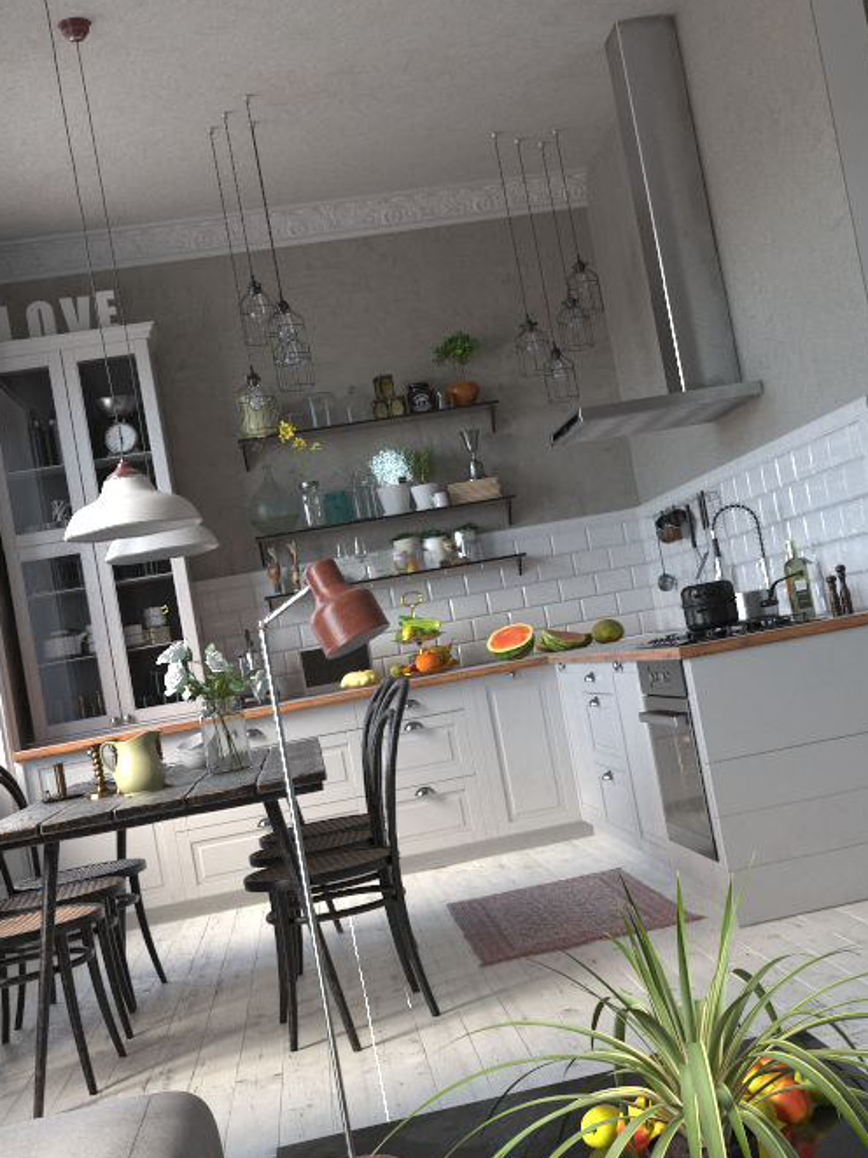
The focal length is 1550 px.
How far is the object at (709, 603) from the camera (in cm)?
492.7
